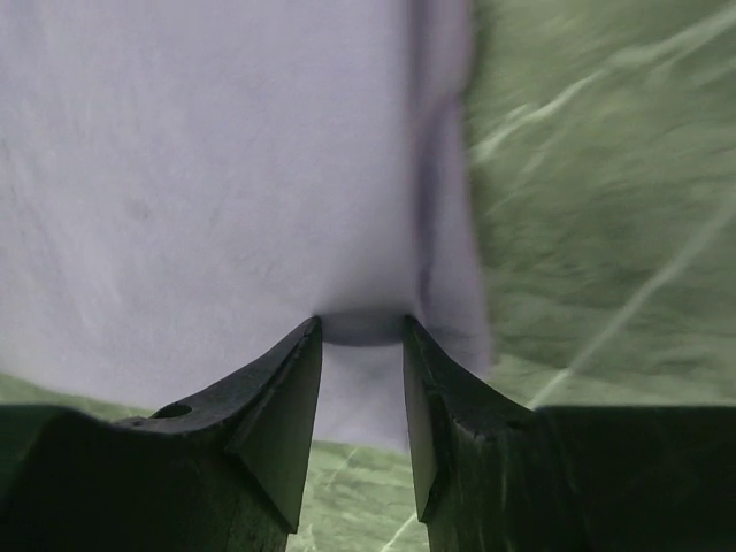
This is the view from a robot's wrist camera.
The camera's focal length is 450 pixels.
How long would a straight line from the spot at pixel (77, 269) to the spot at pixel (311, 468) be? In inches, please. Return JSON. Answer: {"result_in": 5.3}
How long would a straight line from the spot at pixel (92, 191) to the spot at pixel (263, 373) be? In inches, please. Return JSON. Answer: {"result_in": 4.4}
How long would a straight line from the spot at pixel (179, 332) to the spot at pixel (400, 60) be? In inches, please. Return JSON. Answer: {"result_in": 5.2}
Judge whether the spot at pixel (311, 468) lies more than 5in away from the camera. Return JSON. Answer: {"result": true}
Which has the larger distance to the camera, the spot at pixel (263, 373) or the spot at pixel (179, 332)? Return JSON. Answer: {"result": "spot at pixel (179, 332)"}
